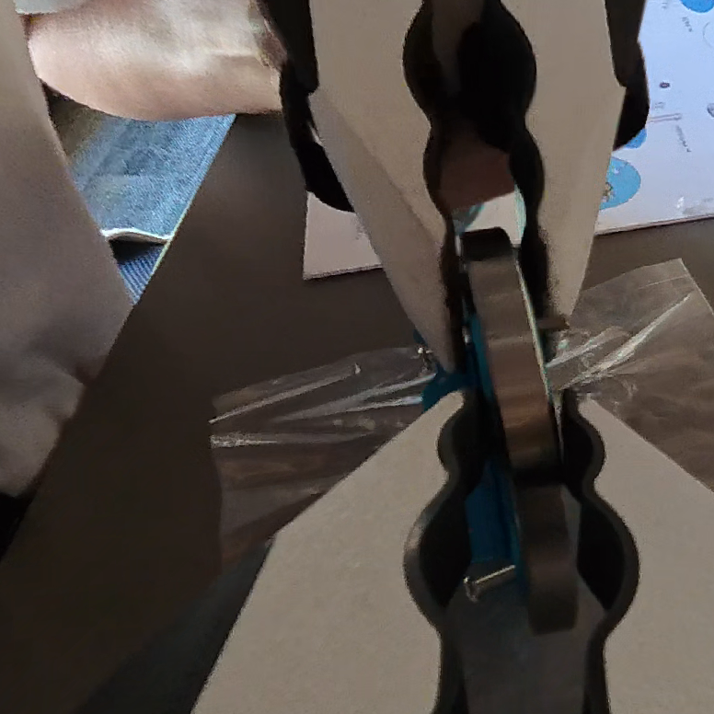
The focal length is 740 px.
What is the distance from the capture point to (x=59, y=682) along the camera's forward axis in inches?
8.55

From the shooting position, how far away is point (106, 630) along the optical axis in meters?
0.225

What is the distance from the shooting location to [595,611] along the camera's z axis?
18.4 cm

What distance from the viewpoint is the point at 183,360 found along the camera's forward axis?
0.300 meters

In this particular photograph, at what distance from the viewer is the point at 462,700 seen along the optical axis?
7.3 centimetres

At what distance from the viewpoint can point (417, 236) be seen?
0.517 feet

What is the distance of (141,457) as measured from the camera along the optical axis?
270 millimetres
